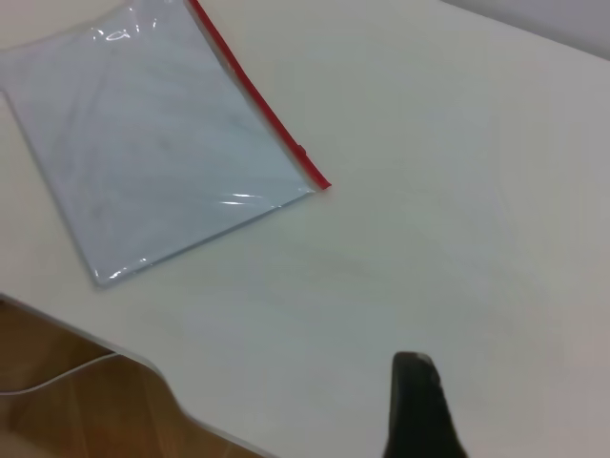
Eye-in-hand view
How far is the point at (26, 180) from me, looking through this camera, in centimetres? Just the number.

55.1

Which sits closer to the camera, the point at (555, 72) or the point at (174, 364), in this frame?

point at (174, 364)

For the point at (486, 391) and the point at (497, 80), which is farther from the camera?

point at (497, 80)

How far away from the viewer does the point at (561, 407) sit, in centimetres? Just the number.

48.1

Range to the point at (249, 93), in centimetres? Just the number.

63.0

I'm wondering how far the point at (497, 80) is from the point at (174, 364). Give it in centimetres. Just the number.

47.8

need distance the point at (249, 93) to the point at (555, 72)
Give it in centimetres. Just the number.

36.2

